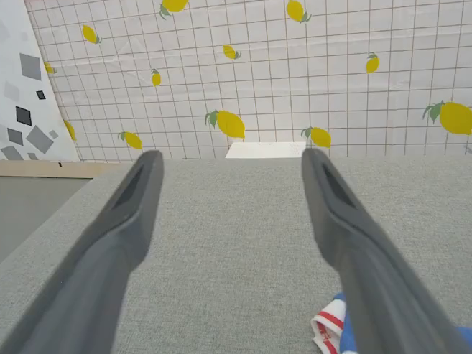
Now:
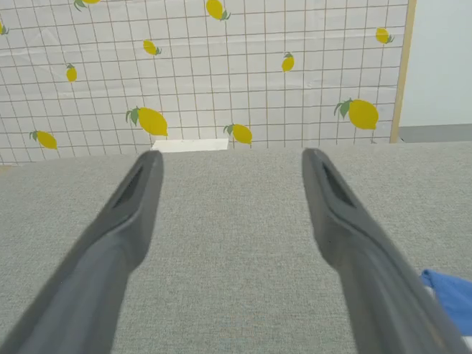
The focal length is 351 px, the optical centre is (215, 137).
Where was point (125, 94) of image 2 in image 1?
[205, 97]
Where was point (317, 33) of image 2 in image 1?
[406, 31]
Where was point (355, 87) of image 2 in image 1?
[448, 89]
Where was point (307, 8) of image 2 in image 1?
[394, 6]
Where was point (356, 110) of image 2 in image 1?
[449, 113]
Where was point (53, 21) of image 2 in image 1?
[140, 29]
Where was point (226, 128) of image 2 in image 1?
[304, 132]
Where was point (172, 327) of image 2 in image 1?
[274, 334]
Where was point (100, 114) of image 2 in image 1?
[180, 116]
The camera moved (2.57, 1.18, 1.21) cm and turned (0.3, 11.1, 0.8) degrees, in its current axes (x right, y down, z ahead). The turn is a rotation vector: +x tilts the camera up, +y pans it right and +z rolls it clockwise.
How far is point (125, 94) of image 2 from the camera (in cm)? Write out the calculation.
Same point in image 1: (205, 97)
Lens distortion: small
With the camera's turn undone = (205, 97) rotated by (-0.3, -11.1, -0.8) degrees = (135, 99)
Disparity in x = 135 - 125 = 10 px
Pixels from centre = 135 - 215 = -80 px
Depth = (focal length × move right - pixels from centre × move ahead) / disparity = (351 × 2.57 - (-80) × 1.21) / 10 = (902.07 - (-96.8)) / 10 = 998.87 / 10 = 99.9 cm
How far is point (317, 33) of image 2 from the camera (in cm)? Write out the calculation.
Same point in image 1: (406, 31)
Lens distortion: small
With the camera's turn undone = (406, 31) rotated by (-0.3, -11.1, -0.8) degrees = (324, 39)
Disparity in x = 324 - 317 = 7 px, too small to triangulate
Depth ≈ 88.5 cm
